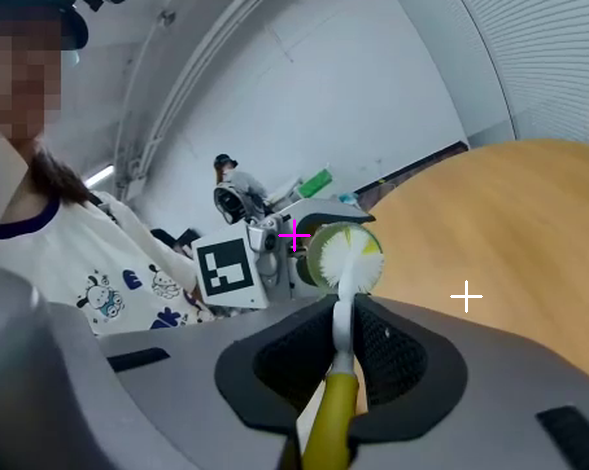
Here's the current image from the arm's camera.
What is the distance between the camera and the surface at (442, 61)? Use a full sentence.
The depth of the surface at (442, 61) is 0.87 m.
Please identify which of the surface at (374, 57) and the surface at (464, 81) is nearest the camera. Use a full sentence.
Looking at the surface at (374, 57) and the surface at (464, 81), what sits nearer the lens is the surface at (464, 81).
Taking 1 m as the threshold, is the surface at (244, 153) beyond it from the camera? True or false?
true
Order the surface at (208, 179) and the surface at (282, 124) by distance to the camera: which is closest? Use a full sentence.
Of the surface at (208, 179) and the surface at (282, 124), the camera is closer to the surface at (282, 124).
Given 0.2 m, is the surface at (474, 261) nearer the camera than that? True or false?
false
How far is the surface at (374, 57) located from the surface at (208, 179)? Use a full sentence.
Going straight from the surface at (374, 57) to the surface at (208, 179) covers 3.03 m.
